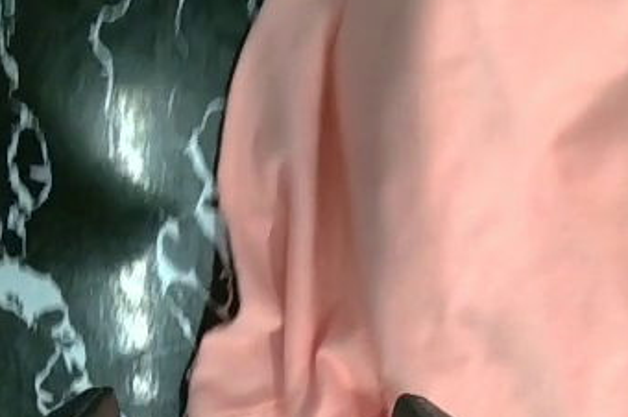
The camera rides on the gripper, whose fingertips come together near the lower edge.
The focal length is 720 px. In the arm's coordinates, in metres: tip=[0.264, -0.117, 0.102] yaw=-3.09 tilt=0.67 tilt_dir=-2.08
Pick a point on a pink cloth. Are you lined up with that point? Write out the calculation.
Pink cloth: at (540, 139)
Going straight down, the gripper lands at: (149, 296)
Offset right in the image ~ 0.116 m
Offset up in the image ~ 0.050 m
Image right, in the arm's axes = (cos(yaw), sin(yaw)) = (cos(-3.09), sin(-3.09)) = (-0.999, -0.052)
Image up, in the arm's axes = (-sin(yaw), cos(yaw)) = (0.052, -0.999)
Move = offset right * image right + offset up * image up = 0.116 * (-0.999, -0.052) + 0.050 * (0.052, -0.999) = (-0.113, -0.056) m
New position = tip + move = (0.264, -0.117) + (-0.113, -0.056) = (0.151, -0.173) m
Distance to move = sqrt((-0.113)**2 + (-0.056)**2) = 0.126 m
Lined up (within 0.02 m)? 0.126 >= 0.02, so no
